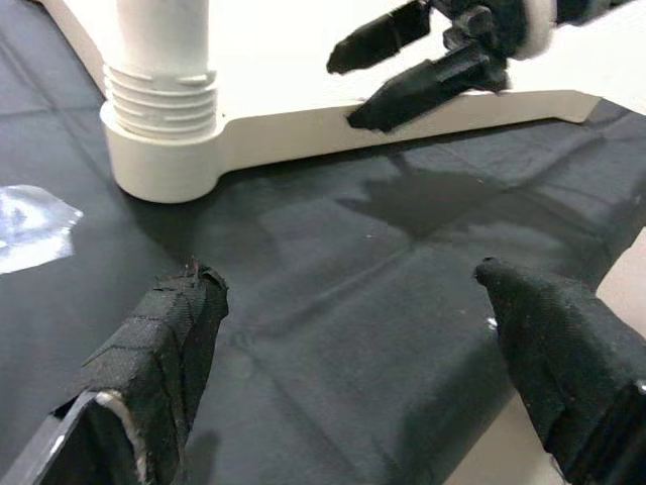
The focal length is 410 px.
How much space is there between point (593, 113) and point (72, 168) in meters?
0.590

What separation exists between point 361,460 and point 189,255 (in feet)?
0.380

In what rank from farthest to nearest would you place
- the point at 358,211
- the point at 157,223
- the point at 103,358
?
the point at 358,211
the point at 157,223
the point at 103,358

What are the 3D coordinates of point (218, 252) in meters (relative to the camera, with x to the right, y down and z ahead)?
(-0.052, 0.005, 0.199)

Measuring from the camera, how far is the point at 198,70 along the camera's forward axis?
188 mm

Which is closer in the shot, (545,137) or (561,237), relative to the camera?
(561,237)

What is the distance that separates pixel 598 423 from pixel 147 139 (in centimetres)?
19.2

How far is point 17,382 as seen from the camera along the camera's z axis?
13.5 cm

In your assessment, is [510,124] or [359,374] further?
[510,124]

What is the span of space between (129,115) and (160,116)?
1.4 centimetres

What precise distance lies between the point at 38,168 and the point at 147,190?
6.6 cm

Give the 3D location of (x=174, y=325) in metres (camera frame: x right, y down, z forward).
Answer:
(-0.027, 0.015, 0.072)

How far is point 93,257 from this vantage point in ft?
0.593

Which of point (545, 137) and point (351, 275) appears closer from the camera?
point (351, 275)

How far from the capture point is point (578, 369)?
0.223 ft

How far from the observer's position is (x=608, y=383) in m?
0.062

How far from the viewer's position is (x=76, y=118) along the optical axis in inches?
10.23

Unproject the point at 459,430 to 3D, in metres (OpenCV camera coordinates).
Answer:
(0.054, 0.076, 0.165)

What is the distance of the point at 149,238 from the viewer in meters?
0.195

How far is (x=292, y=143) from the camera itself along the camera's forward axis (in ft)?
0.849

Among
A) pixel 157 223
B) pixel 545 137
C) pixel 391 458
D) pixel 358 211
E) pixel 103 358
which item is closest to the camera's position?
pixel 103 358

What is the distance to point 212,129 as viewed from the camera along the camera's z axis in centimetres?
21.0

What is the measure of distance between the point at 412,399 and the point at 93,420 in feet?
0.423
